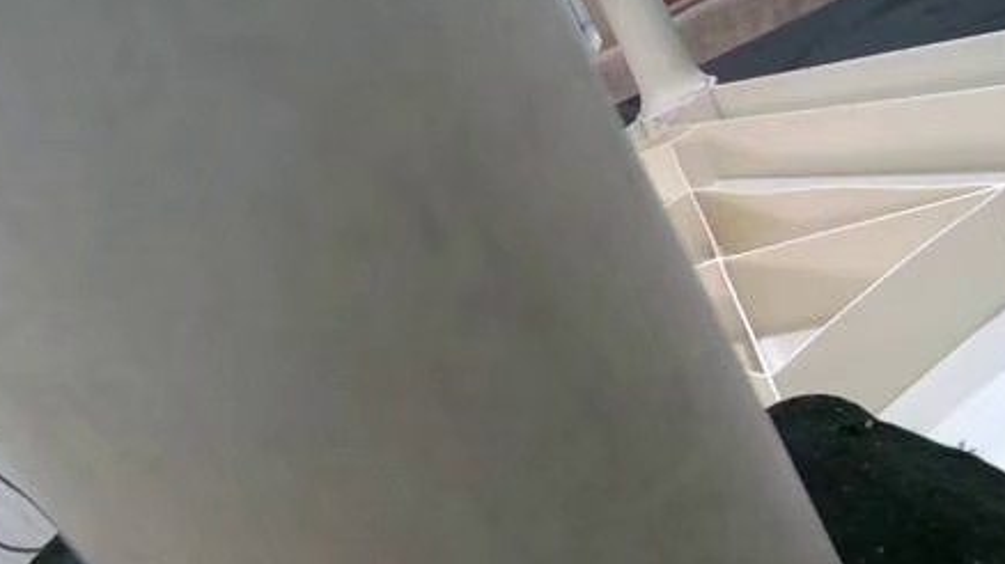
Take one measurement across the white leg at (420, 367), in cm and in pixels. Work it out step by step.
Actual size ≈ 4.3 cm
Edge pixels: (68, 543), (676, 240)
Apparent size = sqrt((676 - 68)^2 + (543 - 240)^2) = 679 px
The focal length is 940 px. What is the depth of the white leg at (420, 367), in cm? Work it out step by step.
Depth = focal length * actual size / apparent size = 940 * 4.3 / 679 = 6.0 cm
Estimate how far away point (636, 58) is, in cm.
59.7
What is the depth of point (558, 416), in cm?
5.6
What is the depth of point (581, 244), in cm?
5.6
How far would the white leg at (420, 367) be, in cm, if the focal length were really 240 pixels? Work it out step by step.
Depth = focal length * actual size / apparent size = 240 * 4.3 / 679 = 1.5 cm
